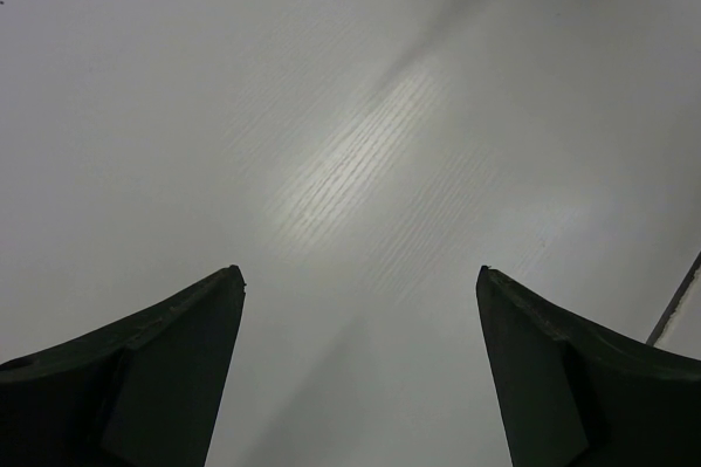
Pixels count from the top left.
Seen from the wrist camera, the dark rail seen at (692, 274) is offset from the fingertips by 28.8 cm to the right.
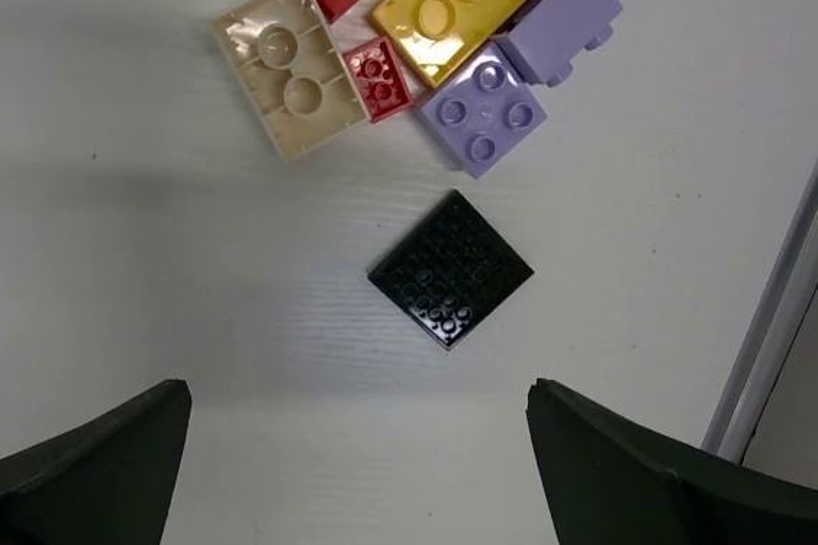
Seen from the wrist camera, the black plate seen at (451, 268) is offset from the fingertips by 3.6 cm to the right.
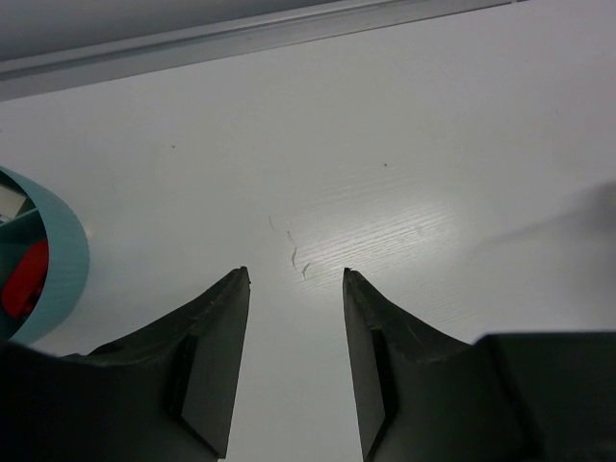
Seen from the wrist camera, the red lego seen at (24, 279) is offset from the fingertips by 20.4 cm to the left.
